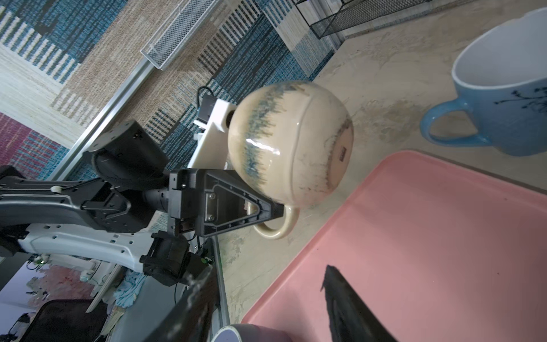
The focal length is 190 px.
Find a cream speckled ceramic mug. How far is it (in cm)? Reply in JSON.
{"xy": [291, 126], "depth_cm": 12.6}
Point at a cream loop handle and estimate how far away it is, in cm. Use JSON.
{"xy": [293, 217], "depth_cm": 17.4}
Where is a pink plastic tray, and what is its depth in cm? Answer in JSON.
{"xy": [434, 240], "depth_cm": 20.7}
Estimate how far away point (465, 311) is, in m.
0.168
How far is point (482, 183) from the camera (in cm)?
20.2
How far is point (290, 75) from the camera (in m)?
0.707
